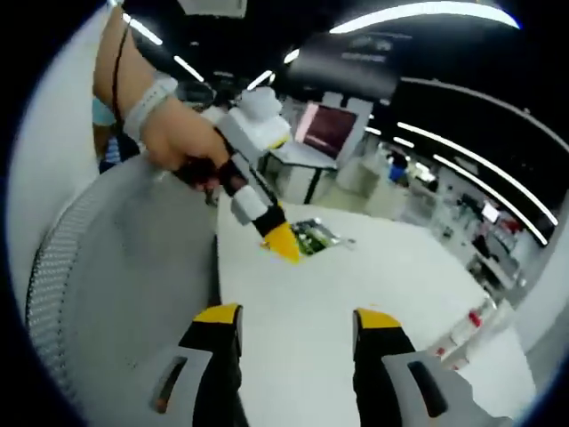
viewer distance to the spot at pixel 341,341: 24.2 cm
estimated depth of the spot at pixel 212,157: 17.5 cm
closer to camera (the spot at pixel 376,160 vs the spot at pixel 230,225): the spot at pixel 230,225
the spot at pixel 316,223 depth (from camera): 54.0 cm
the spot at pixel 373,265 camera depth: 45.7 cm
